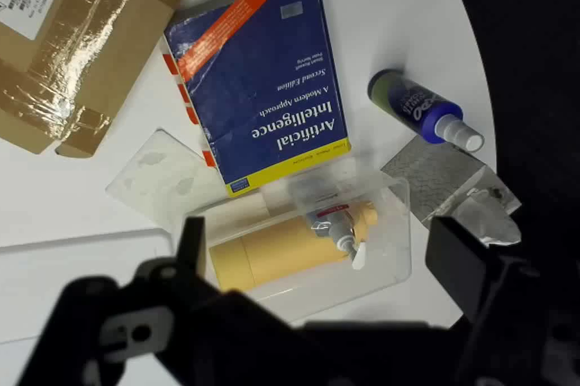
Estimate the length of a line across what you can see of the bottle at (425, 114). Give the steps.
Real size ~ 4.9 cm
Opposite edges: (416, 131), (437, 94)
Apparent size = sqrt((437 - 416)**2 + (131 - 94)**2) = 43 px
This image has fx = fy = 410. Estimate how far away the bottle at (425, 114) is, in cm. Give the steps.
Distance = focal length * real size / apparent size = 410 * 4.9 / 43 = 46.7 cm
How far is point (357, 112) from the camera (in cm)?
60.1
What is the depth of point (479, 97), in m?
0.632
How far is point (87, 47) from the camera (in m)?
0.431
